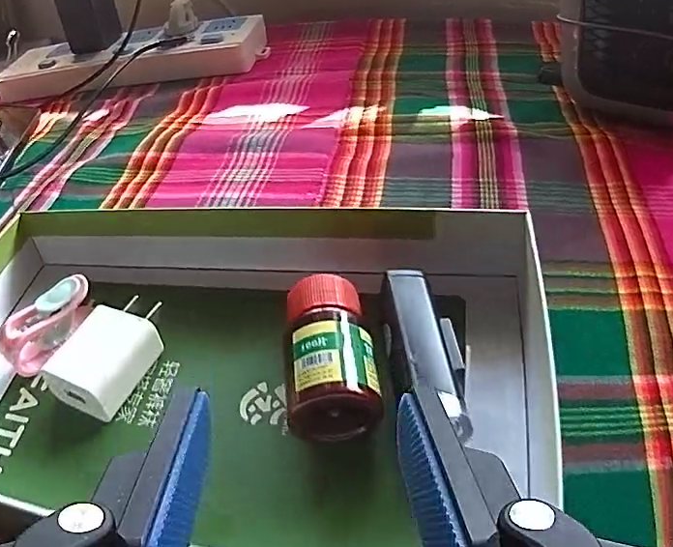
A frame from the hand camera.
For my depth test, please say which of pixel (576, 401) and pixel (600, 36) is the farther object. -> It would be pixel (600, 36).
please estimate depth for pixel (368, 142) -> Estimated at 0.345 metres.
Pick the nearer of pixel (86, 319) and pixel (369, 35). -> It looks like pixel (86, 319) is nearer.
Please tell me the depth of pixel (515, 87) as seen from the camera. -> I'd say 0.386 metres.
